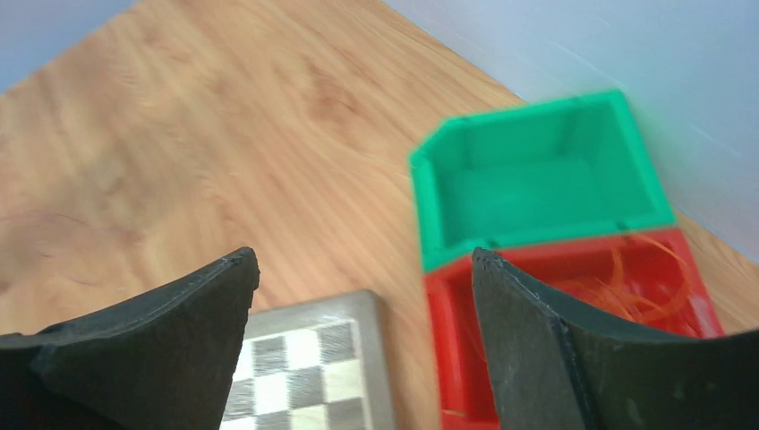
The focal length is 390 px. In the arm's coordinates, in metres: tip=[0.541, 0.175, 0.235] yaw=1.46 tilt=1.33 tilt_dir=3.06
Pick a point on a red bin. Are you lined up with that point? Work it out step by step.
Red bin: at (452, 344)
Going straight down, the gripper lands at: (407, 337)
Error right in the image ≈ 0.038 m
Error up in the image ≈ -0.012 m
Image right, in the arm's axes = (cos(yaw), sin(yaw)) = (cos(1.46), sin(1.46)) = (0.111, 0.994)
Image up, in the arm's axes = (-sin(yaw), cos(yaw)) = (-0.994, 0.111)
Move = error right · image right + error up · image up = 0.038 · (0.111, 0.994) + (-0.012) · (-0.994, 0.111) = (0.016, 0.036) m
Goal = tip + move = (0.541, 0.175) + (0.016, 0.036) = (0.557, 0.211) m
Distance to move = √(0.016² + 0.036²) = 0.039 m
Lined up (within 0.02 m)? 0.039 ≥ 0.02, so no
